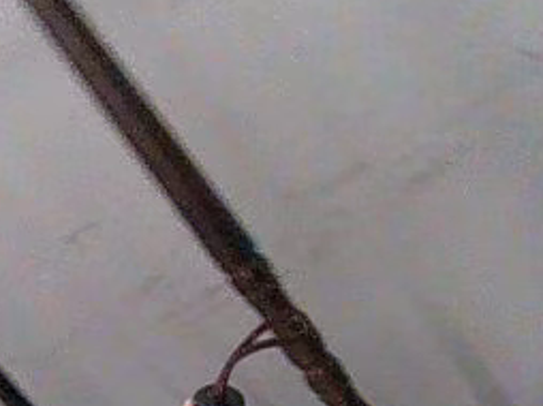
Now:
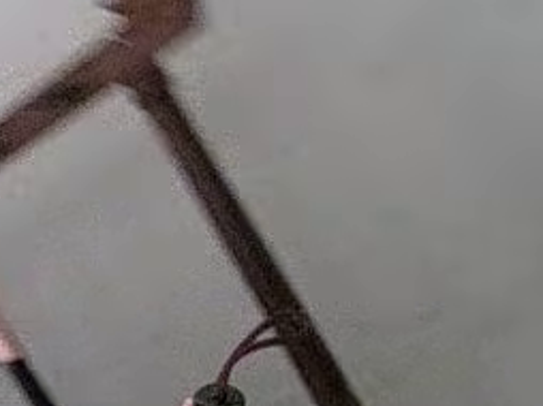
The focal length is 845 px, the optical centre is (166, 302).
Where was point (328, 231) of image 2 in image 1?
[233, 92]
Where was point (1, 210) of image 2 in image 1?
out of view
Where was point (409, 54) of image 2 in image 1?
out of view
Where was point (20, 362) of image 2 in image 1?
out of view
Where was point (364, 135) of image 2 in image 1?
out of view
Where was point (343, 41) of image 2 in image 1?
out of view
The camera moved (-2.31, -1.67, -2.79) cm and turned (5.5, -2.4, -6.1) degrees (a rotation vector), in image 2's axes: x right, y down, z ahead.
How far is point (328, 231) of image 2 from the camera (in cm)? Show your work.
In image 1: (233, 92)
Lens distortion: small
Corrected for the turn = (233, 92) rotated by (-5.5, 2.4, 6.1) degrees = (285, 185)
Parallax in y = 185 - 231 = -46 px
Pixels from centre = 185 - 302 = -117 px
Depth = (focal length * move down - pixels from centre * move ahead) / parallax = (845 * (-1.67) - (-117) * (-2.79)) / (-46) = (-1411.15 - 326.43) / (-46) = -1737.58 / (-46) = 37.8 cm
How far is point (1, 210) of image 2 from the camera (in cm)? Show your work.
In image 1: out of view, so can't triangulate
Estimated depth: about 45.2 cm
